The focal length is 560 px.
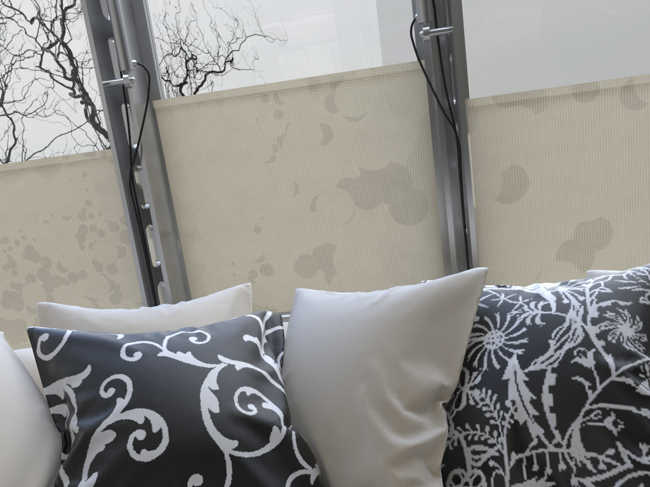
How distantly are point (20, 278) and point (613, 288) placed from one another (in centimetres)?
289

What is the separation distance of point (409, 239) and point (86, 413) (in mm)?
1888

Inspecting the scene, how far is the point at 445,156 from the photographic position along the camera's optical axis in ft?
8.06

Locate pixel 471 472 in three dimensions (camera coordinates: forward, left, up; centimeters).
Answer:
(111, -29, -45)

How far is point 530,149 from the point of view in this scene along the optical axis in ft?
8.36

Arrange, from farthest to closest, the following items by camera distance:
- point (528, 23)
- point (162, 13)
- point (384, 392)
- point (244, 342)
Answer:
point (162, 13) → point (528, 23) → point (244, 342) → point (384, 392)

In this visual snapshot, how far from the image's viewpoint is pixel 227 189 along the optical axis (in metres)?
2.76

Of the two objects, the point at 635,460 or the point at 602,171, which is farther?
the point at 602,171

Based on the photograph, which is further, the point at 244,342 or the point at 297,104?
the point at 297,104

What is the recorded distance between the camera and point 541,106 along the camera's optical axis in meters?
2.50

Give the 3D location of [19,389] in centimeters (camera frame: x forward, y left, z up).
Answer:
(108, 59, -28)

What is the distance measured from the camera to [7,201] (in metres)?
2.92

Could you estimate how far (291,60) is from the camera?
2661 millimetres

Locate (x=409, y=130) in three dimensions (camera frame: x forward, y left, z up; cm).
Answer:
(260, -39, 52)

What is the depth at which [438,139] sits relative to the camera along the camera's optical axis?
2.51 meters

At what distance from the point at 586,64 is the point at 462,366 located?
1.89m

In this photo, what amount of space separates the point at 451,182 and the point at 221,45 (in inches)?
50.2

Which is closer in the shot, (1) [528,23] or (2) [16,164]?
(1) [528,23]

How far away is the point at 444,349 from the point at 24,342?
8.90 ft

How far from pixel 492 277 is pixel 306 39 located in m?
1.43

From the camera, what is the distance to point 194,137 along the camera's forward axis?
8.95 feet

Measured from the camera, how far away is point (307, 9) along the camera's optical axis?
2.60 meters

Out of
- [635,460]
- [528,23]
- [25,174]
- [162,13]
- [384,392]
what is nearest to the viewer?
[635,460]
